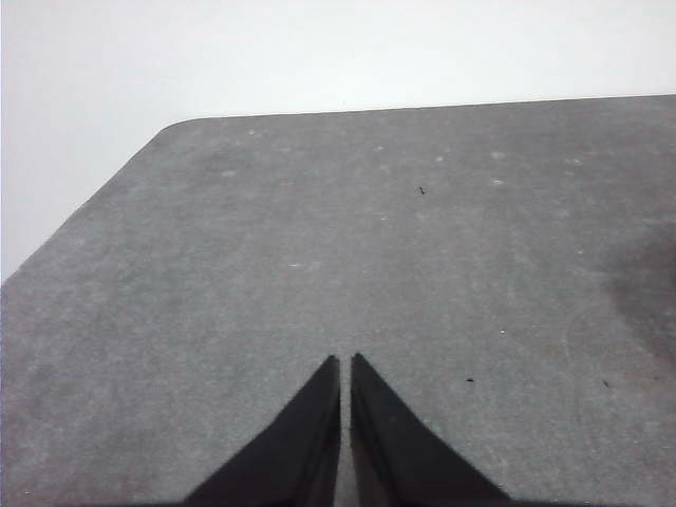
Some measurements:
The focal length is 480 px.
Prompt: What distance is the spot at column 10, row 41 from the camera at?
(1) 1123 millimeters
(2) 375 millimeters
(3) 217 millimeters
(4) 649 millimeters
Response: 4

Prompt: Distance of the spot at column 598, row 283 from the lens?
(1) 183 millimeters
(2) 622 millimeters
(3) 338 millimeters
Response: 3

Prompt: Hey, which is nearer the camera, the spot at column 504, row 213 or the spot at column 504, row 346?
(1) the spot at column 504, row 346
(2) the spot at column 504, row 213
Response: 1

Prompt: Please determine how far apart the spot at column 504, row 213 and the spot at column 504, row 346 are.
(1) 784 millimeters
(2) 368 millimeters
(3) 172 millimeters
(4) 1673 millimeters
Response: 3

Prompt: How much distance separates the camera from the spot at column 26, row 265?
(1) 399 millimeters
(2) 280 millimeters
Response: 1

